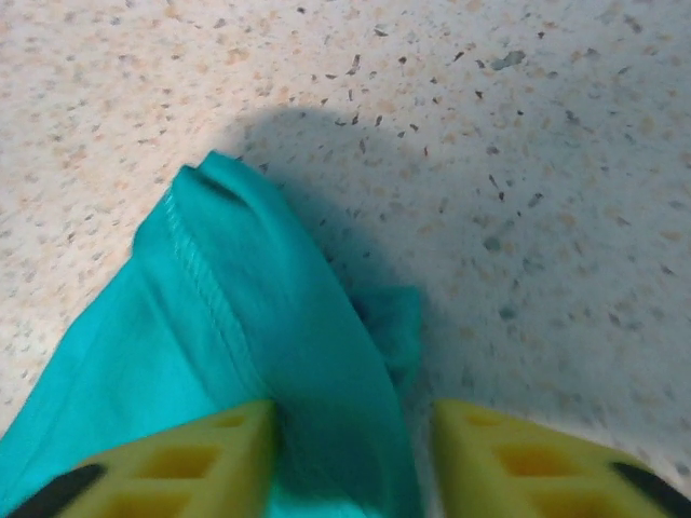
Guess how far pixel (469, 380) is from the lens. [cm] 10.7 centimetres
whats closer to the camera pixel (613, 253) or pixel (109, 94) Pixel (613, 253)
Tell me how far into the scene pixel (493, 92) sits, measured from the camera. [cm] 10.1 centimetres
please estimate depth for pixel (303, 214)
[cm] 11.8 centimetres
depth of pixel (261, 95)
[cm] 12.0 centimetres
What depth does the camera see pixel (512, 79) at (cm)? 10.0 centimetres
